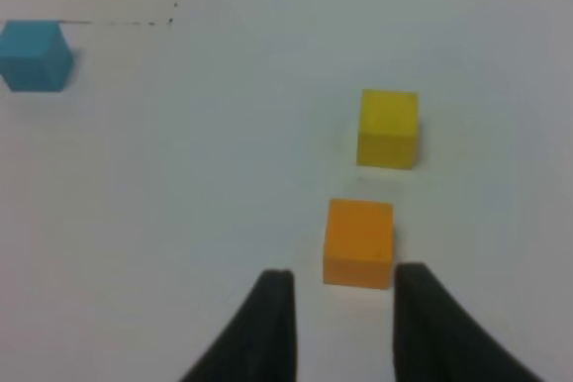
Question: How far left or right of the fingertips is the loose yellow cube?
Answer: About 2.1 inches to the right, I think.

Question: What's the camera's distance to the loose yellow cube?
Answer: Roughly 16.3 inches from the viewpoint.

